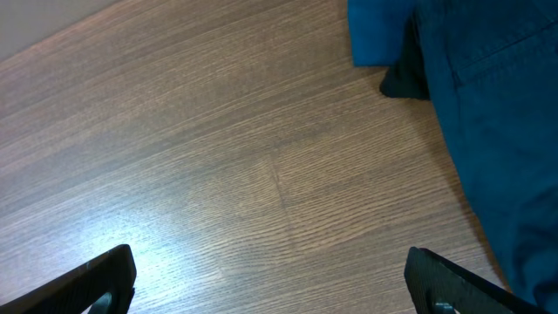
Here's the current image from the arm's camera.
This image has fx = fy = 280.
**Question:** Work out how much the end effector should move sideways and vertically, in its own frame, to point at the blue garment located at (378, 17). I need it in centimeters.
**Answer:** The alignment correction needed for the blue garment located at (378, 17) in the end effector's frame is 10.0 cm right and 8.1 cm up.

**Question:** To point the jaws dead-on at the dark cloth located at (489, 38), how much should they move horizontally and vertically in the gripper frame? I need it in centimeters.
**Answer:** Aligning the claw with the dark cloth located at (489, 38) in the tool frame takes 16.9 cm right and 6.4 cm up.

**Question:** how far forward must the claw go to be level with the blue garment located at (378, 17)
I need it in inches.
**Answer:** The approach depth from the fingertips to the blue garment located at (378, 17) is about 9.5 in.

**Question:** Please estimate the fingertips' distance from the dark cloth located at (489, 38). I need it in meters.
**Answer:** Distance from the claw tips to the dark cloth located at (489, 38) is estimated at 0.248 m.

